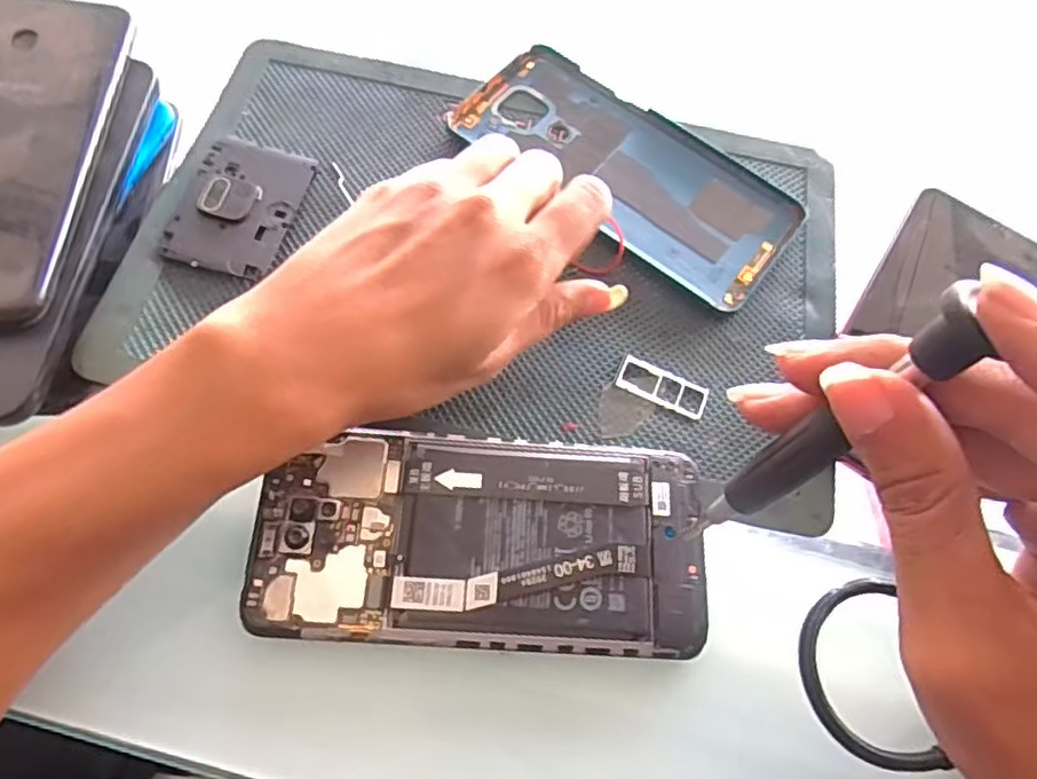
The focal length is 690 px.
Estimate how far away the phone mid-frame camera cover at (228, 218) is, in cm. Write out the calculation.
Opposite edges: (264, 147), (208, 271)
Real span parallel to the image plane ≈ 5.8 cm
Span in pixels = √((264 − 208)² + (271 − 147)²) = 136 px
Distance from the camera = focal length × real span ÷ span in pixels = 690 × 5.8 ÷ 136 = 29.4 cm
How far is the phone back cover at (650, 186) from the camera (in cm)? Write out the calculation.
Opposite edges: (491, 77), (771, 264)
Real span parallel to the image plane ≈ 15.8 cm
Span in pixels = √((771 − 491)² + (264 − 77)²) = 337 px
Distance from the camera = focal length × real span ÷ span in pixels = 690 × 15.8 ÷ 337 = 32.4 cm
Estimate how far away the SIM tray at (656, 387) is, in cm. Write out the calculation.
Opposite edges: (618, 368), (705, 407)
Real span parallel to the image plane ≈ 3.9 cm
Span in pixels = √((705 − 618)² + (407 − 368)²) = 95 px
Distance from the camera = focal length × real span ÷ span in pixels = 690 × 3.9 ÷ 95 = 28.3 cm
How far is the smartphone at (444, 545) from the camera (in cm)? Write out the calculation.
Opposite edges: (253, 530), (703, 553)
Real span parallel to the image plane ≈ 16.2 cm
Span in pixels = √((703 − 253)² + (553 − 530)²) = 451 px
Distance from the camera = focal length × real span ÷ span in pixels = 690 × 16.2 ÷ 451 = 24.8 cm
